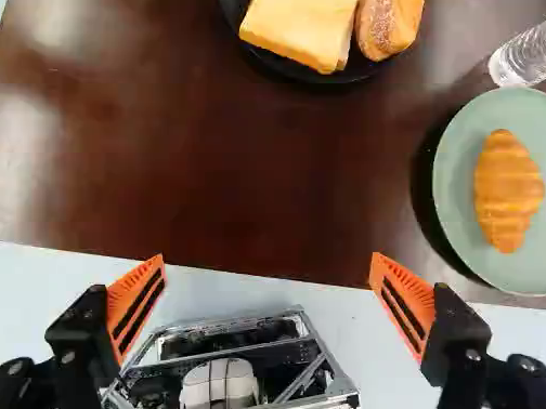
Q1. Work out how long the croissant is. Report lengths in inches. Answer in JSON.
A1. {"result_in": 4.4}

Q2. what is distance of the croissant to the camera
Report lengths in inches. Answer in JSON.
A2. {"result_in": 11.1}

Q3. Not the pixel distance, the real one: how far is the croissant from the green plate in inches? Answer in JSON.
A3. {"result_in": 1.9}

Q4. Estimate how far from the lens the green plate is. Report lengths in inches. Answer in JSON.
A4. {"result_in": 12.1}

